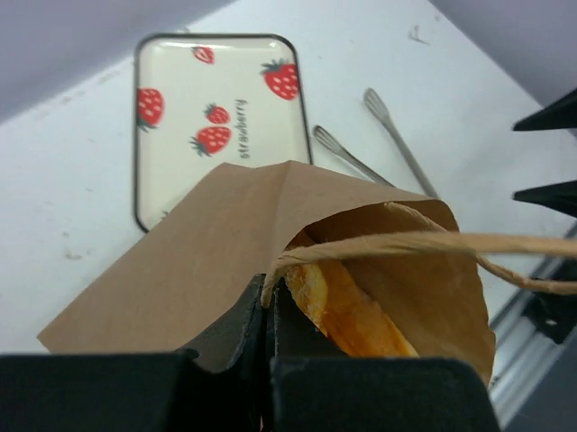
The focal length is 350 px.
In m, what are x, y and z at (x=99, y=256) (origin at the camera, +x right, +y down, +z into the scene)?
(-0.268, 0.053, 0.479)

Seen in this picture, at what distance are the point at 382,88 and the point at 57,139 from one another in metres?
0.538

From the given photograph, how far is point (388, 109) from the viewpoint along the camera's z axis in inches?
24.35

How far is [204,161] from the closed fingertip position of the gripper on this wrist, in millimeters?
427

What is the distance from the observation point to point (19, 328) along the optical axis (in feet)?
1.448

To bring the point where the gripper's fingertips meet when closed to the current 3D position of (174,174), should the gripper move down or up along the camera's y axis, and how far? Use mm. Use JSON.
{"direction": "up", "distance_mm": 91}

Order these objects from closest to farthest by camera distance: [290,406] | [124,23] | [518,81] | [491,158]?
[290,406] → [124,23] → [491,158] → [518,81]

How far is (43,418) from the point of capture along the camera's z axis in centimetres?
3.0

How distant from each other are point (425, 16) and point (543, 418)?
0.724 meters

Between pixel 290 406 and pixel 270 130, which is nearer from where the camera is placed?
pixel 290 406

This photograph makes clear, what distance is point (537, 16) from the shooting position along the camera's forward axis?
2.027ft

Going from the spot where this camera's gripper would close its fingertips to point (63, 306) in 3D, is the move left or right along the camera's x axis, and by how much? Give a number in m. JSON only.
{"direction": "left", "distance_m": 0.294}

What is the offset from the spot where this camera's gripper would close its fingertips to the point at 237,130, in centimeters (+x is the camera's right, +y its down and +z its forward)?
(-8.3, -16.5, 41.4)

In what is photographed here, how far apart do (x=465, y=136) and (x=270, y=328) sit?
64.5cm

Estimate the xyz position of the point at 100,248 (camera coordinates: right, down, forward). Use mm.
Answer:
(-268, 42, 483)

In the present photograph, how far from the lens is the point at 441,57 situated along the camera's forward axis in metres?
0.671

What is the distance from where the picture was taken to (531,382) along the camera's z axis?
502 millimetres

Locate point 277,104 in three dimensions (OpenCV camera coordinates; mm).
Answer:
(-28, -190, 586)

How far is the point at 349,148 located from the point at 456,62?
303mm

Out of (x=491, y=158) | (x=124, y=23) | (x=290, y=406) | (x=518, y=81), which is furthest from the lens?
(x=518, y=81)

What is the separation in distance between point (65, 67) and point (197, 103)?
8.27 inches

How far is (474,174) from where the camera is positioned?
1.980 ft

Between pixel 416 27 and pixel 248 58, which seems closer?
pixel 248 58

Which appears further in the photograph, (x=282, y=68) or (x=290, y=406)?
(x=282, y=68)

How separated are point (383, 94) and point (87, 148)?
495 mm

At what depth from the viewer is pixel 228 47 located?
60.6 centimetres

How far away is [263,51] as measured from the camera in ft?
2.012
